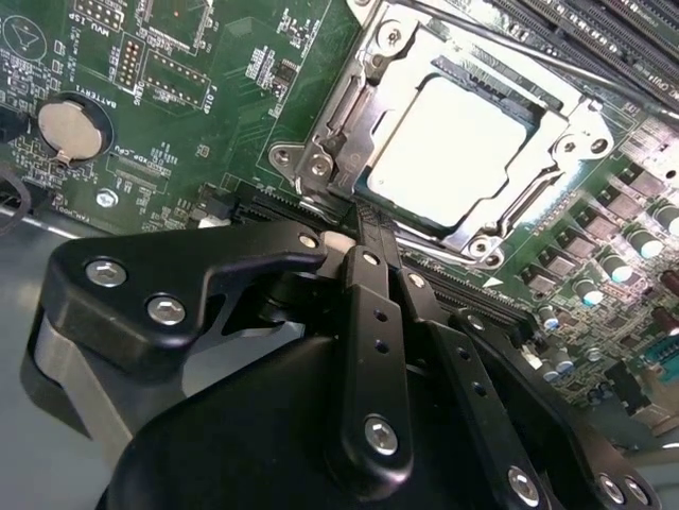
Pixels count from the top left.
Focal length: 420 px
### which is deeper the surface at 21,438 or the cpu cover at pixel 362,117
(a) the surface at 21,438
(b) the cpu cover at pixel 362,117
(a)

### Estimate depth: the green board at pixel 232,96.
(a) 136 mm
(b) 642 mm
(c) 1395 mm
(d) 296 mm
(a)

### How much more depth does the surface at 483,230 have than the surface at 399,472?
(a) 102 mm
(b) 156 mm
(a)

### Do you think the surface at 88,247 or the surface at 55,50 is closer to the camera?
(a) the surface at 88,247
(b) the surface at 55,50
(a)

### Please give distance of the surface at 399,472 from the cpu cover at pixel 362,117.
(a) 104 mm
(b) 202 mm
(a)

### For this photo, is the surface at 650,294 or the surface at 91,67 closer to the camera?
(a) the surface at 91,67
(b) the surface at 650,294
(a)

